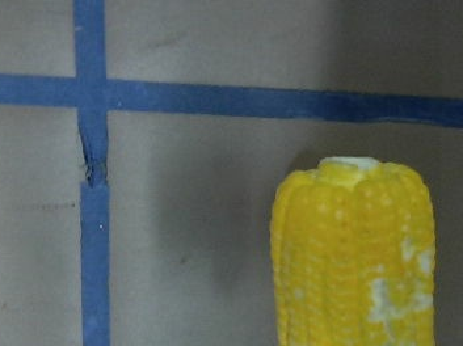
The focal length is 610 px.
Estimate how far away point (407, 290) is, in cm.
16.6
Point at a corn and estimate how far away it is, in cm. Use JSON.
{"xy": [350, 219], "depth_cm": 16.1}
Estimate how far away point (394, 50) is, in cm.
18.0
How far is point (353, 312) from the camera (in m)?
0.17
